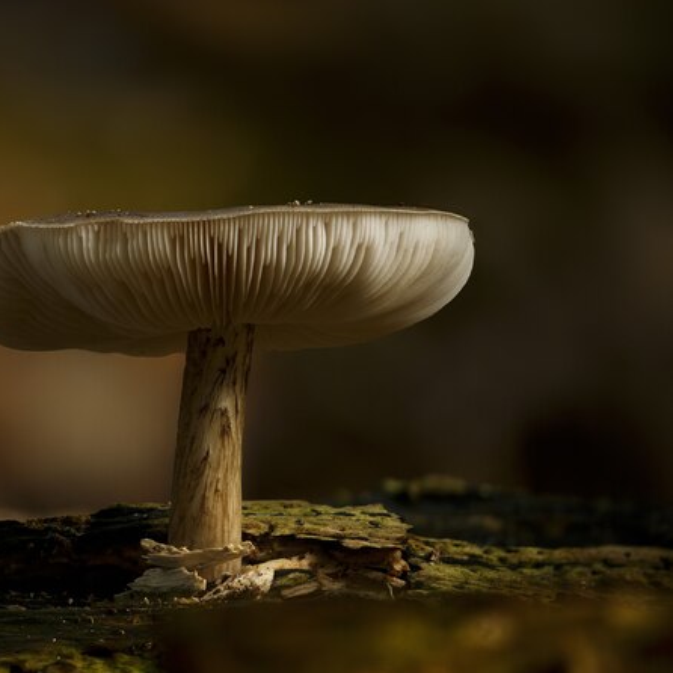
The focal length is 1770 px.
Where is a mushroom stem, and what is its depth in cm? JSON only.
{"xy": [210, 442], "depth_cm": 29.2}
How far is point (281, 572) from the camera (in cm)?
28.7
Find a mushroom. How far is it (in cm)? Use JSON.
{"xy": [212, 307], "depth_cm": 28.5}
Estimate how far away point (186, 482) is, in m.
0.290
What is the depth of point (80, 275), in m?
0.273
